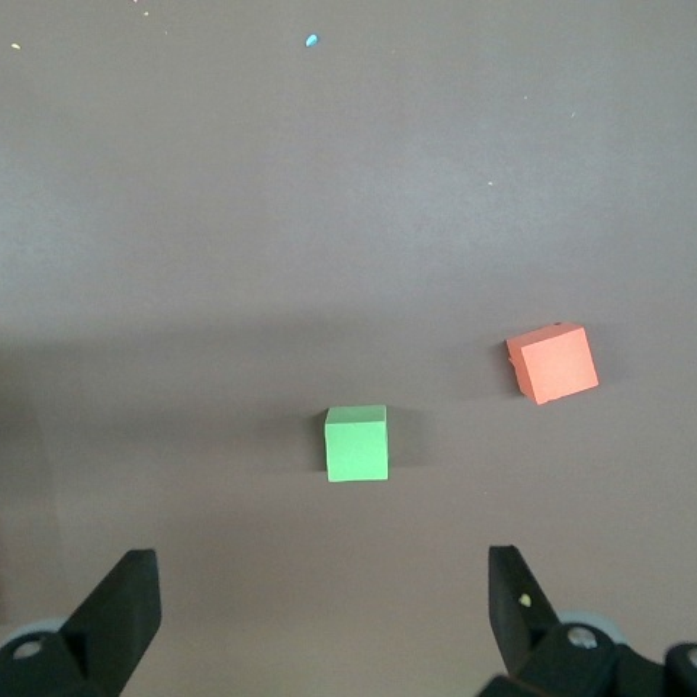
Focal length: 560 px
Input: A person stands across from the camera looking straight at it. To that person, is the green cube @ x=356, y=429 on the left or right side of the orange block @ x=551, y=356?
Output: right
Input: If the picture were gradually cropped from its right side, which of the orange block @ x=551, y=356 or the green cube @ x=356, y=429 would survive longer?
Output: the green cube
